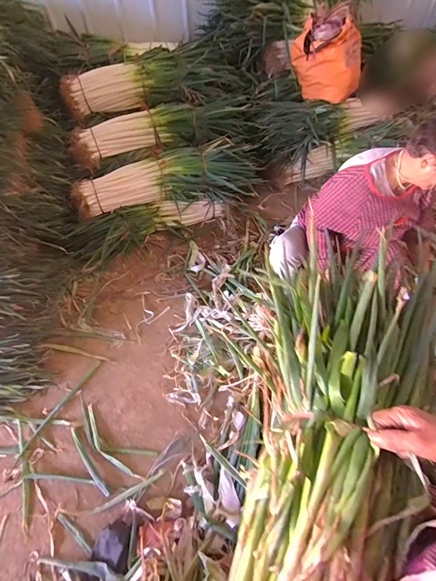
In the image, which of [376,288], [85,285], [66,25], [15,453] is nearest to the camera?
[376,288]

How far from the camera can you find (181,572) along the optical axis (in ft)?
3.041

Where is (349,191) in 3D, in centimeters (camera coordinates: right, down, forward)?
(45.8, -34.3, 115.5)

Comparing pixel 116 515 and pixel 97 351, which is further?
pixel 97 351

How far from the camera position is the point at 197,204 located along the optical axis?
73.88 inches

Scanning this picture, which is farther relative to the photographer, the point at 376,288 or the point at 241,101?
the point at 241,101

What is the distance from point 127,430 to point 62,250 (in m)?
0.969

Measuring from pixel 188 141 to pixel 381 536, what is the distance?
6.096ft

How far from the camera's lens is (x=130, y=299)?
168.2 centimetres

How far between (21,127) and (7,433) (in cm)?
143.3

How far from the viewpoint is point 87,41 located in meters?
1.868

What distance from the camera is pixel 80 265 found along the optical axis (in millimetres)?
1800

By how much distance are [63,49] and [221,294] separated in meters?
1.624

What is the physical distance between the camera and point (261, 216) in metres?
1.999

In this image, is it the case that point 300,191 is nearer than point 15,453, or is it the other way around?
point 15,453

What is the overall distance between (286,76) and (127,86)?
2.956ft

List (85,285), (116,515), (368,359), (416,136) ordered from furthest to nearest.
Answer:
(85,285)
(116,515)
(416,136)
(368,359)

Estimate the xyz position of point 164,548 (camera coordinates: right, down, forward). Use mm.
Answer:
(-160, 772, 996)

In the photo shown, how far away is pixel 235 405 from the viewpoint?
132.5 centimetres

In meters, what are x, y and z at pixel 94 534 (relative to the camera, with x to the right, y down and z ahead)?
(-0.412, 0.811, 1.106)

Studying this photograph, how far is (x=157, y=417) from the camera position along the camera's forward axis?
4.389 feet

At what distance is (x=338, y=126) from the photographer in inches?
74.91

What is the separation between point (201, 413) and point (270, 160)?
1435 millimetres
